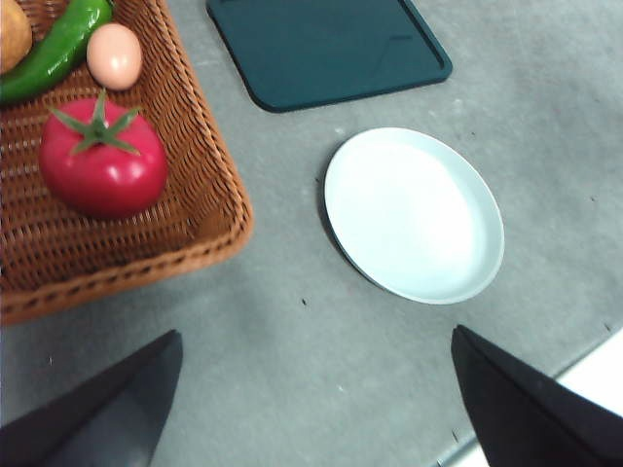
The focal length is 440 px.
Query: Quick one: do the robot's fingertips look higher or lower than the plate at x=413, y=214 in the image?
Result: In the image, the robot's fingertips appear lower than the plate at x=413, y=214.
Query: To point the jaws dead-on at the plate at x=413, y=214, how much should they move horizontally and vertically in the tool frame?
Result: The in-plane displacement from the gripper axis to the plate at x=413, y=214 amounts to 9.2 centimetres to the right and 6.4 centimetres down.
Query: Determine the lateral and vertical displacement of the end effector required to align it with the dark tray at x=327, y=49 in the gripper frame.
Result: To line the gripper up with the dark tray at x=327, y=49 in its own frame, it should move 0.9 centimetres to the right and 9.2 centimetres up.
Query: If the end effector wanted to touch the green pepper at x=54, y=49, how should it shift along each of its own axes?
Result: The fingertips will meet the green pepper at x=54, y=49 after a gripper-frame move of 21.2 centimetres to the left, 8.6 centimetres up and 27.8 centimetres forward.
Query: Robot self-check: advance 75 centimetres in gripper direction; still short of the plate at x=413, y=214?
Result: No.
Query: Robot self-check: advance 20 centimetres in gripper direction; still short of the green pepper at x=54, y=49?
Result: Yes.
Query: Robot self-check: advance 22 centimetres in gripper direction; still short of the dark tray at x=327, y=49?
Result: Yes.
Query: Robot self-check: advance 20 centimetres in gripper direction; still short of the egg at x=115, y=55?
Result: Yes.
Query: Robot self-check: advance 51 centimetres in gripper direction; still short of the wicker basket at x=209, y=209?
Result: No.
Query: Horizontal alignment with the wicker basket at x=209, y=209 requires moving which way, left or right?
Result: For the wicker basket at x=209, y=209, it's left.
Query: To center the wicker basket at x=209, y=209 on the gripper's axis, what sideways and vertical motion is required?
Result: Move the gripper 8.4 centimetres to the left and 2.9 centimetres down.
